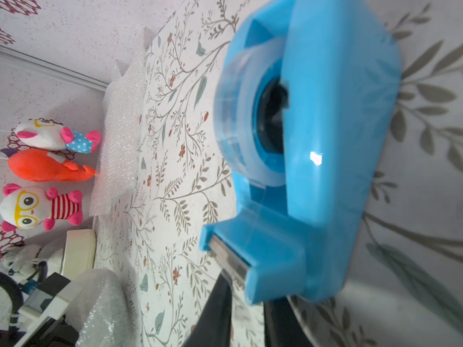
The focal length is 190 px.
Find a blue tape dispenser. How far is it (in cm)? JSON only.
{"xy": [306, 94], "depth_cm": 5.2}
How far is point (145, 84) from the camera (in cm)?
36.1
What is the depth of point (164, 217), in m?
0.225
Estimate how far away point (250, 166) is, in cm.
6.4
